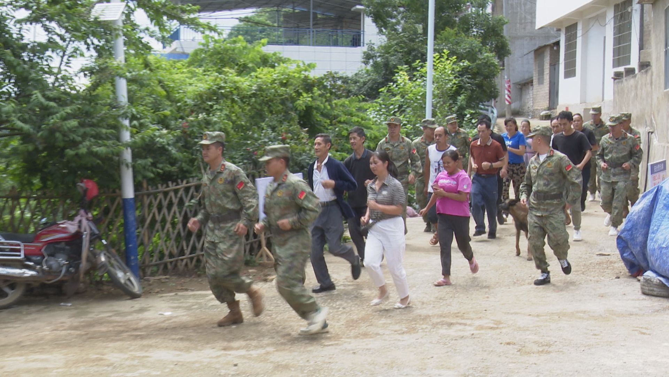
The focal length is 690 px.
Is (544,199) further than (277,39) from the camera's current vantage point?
No

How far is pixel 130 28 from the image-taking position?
790cm

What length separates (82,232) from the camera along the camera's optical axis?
7.27m

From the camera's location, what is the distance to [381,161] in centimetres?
646

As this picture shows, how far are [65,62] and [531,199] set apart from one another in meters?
5.29

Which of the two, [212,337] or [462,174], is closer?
[212,337]

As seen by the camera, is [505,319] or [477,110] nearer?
[505,319]

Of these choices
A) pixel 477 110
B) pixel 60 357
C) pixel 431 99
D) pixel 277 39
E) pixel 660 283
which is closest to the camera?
pixel 60 357

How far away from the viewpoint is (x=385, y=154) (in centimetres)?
653

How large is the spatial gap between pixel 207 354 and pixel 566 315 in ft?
10.6

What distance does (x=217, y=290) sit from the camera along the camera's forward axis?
20.2 feet

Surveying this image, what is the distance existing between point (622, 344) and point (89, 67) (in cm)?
586

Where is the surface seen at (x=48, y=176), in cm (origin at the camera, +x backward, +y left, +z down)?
(-760, 316, -13)

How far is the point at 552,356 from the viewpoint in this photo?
5.02m

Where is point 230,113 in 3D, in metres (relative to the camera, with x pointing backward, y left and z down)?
(-9.92, 1.51, -1.08)

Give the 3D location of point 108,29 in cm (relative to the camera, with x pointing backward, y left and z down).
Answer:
(-756, 249, -175)

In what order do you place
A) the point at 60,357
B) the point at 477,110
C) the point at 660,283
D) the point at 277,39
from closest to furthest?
the point at 60,357 → the point at 660,283 → the point at 477,110 → the point at 277,39

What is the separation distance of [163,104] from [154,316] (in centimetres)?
303

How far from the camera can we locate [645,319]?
6.00m

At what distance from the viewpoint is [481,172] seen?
9938mm

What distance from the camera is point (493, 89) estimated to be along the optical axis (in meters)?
24.7

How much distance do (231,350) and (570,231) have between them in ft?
22.6

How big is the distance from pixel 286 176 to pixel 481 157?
4.87 metres
